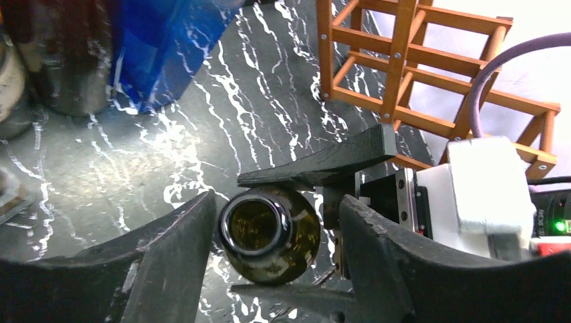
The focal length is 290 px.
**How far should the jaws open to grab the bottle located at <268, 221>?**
7.1 centimeters

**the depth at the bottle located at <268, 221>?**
19.4 centimeters

